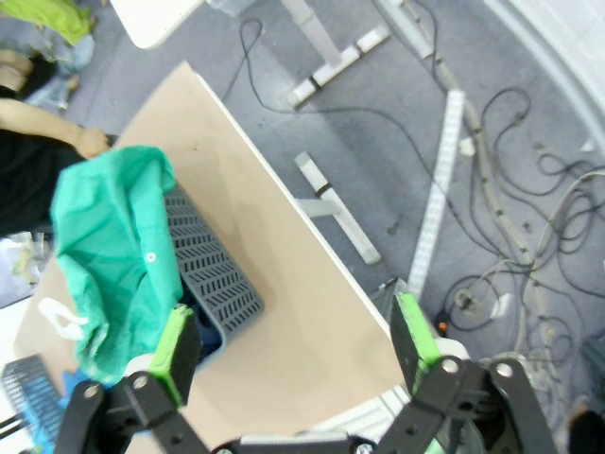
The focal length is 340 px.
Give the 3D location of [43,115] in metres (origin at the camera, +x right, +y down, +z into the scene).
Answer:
(-0.614, -0.283, 0.611)

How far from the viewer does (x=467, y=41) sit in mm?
1102

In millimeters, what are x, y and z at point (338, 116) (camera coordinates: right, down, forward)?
(140, -471, 1310)

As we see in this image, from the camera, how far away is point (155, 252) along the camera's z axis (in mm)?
351

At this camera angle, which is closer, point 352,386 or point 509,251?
point 352,386

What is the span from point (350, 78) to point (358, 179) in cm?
41.5

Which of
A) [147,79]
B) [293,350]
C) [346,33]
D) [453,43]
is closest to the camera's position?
[293,350]

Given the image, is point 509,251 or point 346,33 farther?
point 346,33

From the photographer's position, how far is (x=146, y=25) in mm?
523

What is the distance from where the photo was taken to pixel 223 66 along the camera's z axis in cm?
144.9

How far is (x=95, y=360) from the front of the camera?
1.180ft

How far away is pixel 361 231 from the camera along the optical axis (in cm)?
130.2

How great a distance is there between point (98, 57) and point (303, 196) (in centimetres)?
167.5

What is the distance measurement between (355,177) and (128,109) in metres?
1.310

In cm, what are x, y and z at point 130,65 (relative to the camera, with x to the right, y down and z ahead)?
(-98.4, -96.9, 162.8)

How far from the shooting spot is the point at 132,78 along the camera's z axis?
1.628 metres

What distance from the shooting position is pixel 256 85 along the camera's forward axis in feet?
4.620

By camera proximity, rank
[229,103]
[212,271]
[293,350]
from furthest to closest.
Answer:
1. [229,103]
2. [293,350]
3. [212,271]

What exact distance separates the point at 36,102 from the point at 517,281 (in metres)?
2.731

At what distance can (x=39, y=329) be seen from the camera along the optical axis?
750mm

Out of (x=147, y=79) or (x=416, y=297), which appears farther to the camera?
(x=147, y=79)

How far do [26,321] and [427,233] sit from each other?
1.395m

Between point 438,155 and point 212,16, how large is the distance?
1.275 metres
